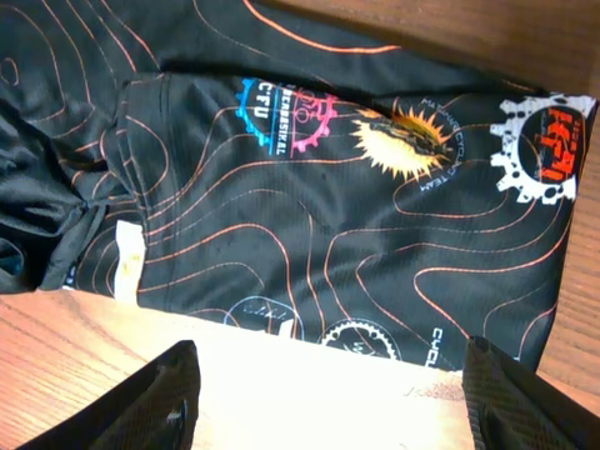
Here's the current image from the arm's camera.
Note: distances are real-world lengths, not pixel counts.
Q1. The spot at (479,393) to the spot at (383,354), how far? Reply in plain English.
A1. Roughly 12.3 centimeters.

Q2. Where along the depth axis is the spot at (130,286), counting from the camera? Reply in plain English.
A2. Roughly 25.4 centimeters.

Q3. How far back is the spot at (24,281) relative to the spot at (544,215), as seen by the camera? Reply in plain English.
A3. 9.3 centimeters behind.

